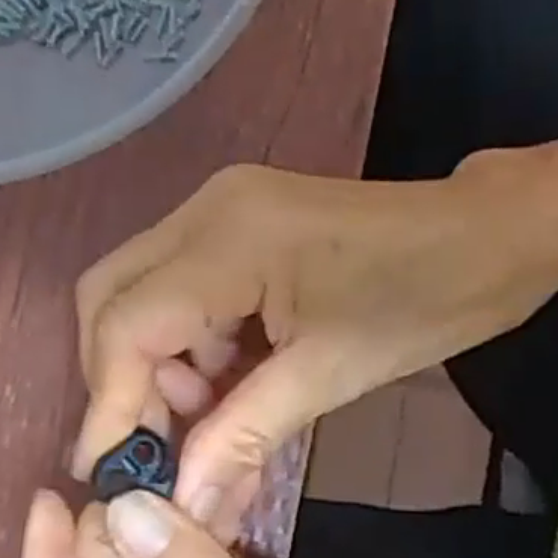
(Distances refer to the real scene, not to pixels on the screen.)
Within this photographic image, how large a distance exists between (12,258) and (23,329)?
1.01 inches

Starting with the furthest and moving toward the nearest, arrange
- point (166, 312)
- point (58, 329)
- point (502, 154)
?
1. point (58, 329)
2. point (502, 154)
3. point (166, 312)

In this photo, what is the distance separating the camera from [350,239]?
234 millimetres

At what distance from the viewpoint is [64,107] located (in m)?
0.328

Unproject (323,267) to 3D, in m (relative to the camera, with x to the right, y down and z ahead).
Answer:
(0.011, -0.003, 0.233)

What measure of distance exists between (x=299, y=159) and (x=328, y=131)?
1.5 cm

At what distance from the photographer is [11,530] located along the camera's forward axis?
1.006ft

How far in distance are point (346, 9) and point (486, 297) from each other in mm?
154

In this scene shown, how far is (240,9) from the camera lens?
0.305m

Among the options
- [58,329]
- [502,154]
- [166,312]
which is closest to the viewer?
[166,312]

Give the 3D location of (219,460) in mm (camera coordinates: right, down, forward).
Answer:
(-16, 47, 241)

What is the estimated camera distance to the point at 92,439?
0.243 meters

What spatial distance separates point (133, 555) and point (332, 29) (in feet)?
0.691

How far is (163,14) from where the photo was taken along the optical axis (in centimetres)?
33.2

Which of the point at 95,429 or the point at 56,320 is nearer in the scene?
the point at 95,429

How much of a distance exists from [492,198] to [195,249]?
8.5 centimetres

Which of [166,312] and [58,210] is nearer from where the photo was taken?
[166,312]

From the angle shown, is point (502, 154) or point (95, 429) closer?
point (95, 429)

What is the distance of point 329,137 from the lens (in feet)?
1.116

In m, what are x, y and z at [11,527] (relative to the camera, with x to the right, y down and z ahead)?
(-0.090, 0.083, 0.307)

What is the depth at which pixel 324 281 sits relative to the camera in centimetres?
23.3

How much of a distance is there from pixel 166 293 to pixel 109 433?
42mm

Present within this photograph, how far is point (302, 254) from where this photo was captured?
0.230 metres
